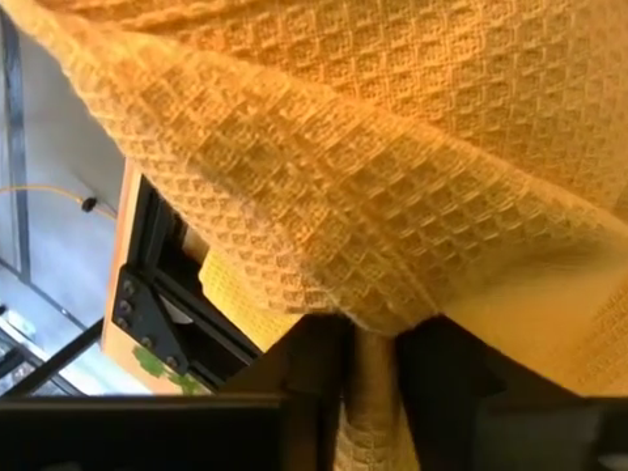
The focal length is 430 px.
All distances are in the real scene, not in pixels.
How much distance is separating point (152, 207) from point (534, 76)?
0.191m

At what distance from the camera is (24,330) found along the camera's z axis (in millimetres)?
2904

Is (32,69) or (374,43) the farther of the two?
(32,69)

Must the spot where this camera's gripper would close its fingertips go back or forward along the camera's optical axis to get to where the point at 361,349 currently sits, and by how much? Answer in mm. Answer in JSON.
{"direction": "back", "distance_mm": 24}

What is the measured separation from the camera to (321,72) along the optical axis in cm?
8.9

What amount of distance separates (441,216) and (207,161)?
0.045 meters

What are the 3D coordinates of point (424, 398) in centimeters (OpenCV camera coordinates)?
(2.0, 3.0, 7.7)

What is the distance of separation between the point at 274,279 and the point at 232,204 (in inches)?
0.70

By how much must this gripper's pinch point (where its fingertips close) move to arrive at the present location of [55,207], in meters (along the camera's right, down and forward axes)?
(-1.168, -0.145, 1.837)

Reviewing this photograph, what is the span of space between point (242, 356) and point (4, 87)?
2.001 m

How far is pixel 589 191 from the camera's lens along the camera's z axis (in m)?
0.105

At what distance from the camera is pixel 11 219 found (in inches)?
86.63

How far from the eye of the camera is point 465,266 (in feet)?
0.282

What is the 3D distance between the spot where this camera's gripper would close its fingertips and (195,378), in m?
0.201

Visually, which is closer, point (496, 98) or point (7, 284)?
point (496, 98)

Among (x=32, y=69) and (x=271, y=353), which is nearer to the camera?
(x=271, y=353)

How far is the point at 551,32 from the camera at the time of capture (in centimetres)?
8.7

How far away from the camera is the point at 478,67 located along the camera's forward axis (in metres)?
0.087

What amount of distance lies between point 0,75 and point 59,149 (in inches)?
13.17

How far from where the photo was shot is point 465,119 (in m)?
0.090

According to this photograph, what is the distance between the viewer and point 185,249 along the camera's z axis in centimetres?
23.7

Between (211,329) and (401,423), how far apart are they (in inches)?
6.90

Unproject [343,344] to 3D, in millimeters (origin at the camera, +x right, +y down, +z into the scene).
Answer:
(6, 22, 83)

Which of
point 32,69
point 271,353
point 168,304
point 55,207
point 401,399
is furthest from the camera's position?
point 55,207

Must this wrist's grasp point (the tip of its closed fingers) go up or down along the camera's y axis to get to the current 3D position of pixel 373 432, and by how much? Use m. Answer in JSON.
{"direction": "down", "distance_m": 0.020}

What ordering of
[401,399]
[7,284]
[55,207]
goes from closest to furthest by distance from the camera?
[401,399], [55,207], [7,284]

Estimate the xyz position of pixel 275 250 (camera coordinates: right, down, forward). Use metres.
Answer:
(-0.008, 0.003, 0.085)
